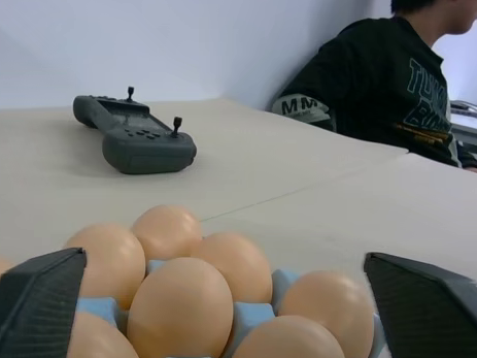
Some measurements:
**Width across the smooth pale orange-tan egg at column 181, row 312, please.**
40mm.

